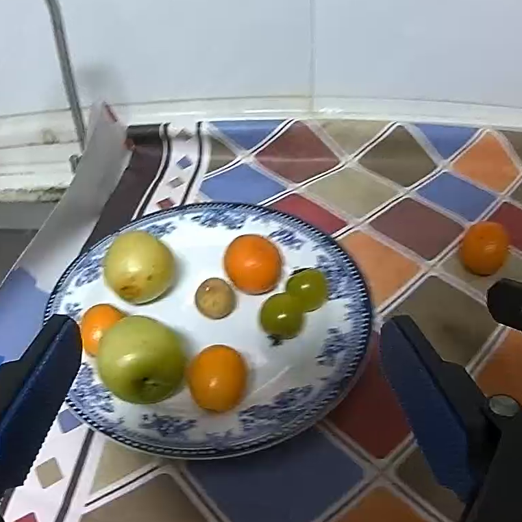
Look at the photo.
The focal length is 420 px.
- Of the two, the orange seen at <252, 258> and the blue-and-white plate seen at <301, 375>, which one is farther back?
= orange
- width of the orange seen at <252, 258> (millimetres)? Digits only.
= 38
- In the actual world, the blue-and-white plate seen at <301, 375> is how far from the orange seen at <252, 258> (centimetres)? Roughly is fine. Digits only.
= 8
